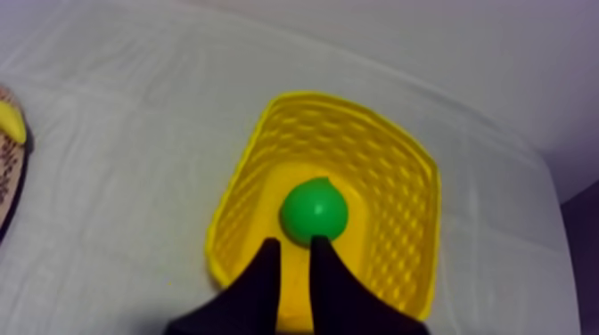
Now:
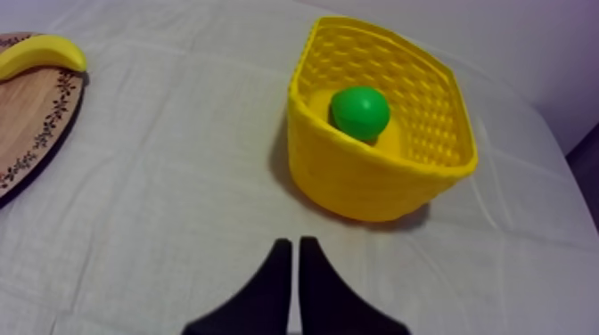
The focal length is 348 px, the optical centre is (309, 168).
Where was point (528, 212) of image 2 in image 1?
[500, 305]
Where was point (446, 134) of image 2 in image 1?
[411, 247]
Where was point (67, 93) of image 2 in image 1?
[9, 169]
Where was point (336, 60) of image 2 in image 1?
[300, 134]
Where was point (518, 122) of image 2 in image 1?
[518, 182]
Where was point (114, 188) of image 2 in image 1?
[54, 287]
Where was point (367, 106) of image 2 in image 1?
[320, 211]
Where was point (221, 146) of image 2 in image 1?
[158, 243]
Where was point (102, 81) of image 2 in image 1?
[46, 147]
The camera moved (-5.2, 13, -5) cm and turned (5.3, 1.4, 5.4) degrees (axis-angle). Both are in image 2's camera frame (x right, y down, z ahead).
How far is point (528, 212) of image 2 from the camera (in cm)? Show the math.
In image 1: (500, 305)
Lens distortion: too large to triangulate
Estimated depth ≈ 42.5 cm
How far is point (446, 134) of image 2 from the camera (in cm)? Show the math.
In image 1: (411, 247)
Lens distortion: too large to triangulate
Estimated depth ≈ 35.0 cm
